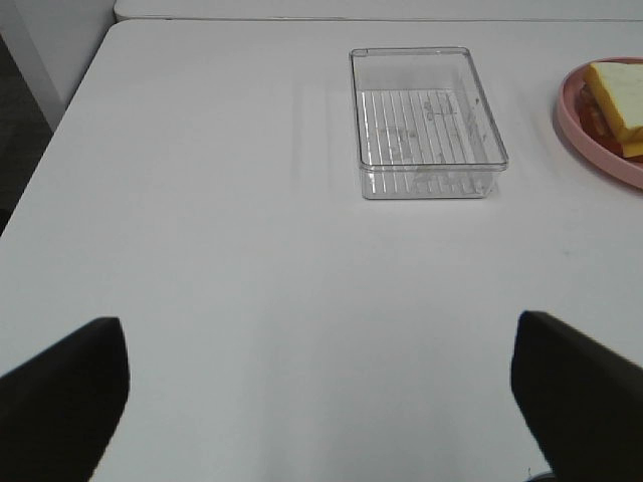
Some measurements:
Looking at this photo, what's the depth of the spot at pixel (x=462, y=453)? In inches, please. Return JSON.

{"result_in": 13.0}

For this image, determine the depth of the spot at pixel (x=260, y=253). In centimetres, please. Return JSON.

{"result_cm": 43.5}

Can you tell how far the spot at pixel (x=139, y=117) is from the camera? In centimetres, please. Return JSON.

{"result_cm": 55.4}

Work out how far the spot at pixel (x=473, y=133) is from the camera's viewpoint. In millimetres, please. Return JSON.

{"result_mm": 519}

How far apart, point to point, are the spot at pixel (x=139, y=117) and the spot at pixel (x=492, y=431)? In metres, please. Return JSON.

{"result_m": 0.461}

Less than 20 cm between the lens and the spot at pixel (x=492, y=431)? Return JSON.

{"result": false}

